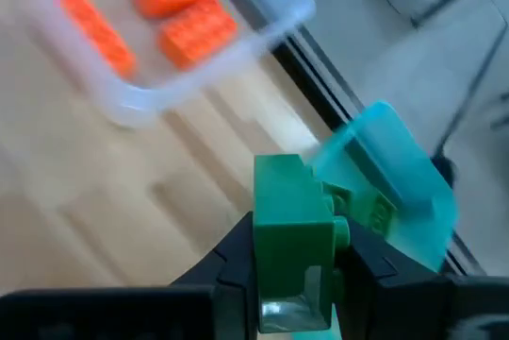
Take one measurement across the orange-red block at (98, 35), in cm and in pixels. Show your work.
True size ≈ 1.7 cm
Edge pixels: (91, 42), (110, 26)
Size in pixels = √((110 − 91)² + (42 − 26)²) = 25 px
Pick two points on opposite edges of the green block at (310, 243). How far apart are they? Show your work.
True size ≈ 2.3 cm
Edge pixels: (254, 243), (348, 243)
Size in pixels = 348 − 254 = 94 px
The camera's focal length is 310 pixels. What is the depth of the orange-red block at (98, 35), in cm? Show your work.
Distance = focal length × true size ÷ size in pixels = 310 × 1.7 ÷ 25 = 21.1 cm
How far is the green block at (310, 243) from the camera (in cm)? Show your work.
Distance = focal length × true size ÷ size in pixels = 310 × 2.3 ÷ 94 = 7.6 cm
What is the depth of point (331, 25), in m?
1.908
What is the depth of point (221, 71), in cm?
26.6
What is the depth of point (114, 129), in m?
0.206
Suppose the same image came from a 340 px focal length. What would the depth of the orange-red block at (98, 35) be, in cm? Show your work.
Distance = focal length × true size ÷ size in pixels = 340 × 1.7 ÷ 25 = 23.1 cm
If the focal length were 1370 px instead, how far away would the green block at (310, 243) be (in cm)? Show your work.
Distance = focal length × true size ÷ size in pixels = 1370 × 2.3 ÷ 94 = 33.5 cm
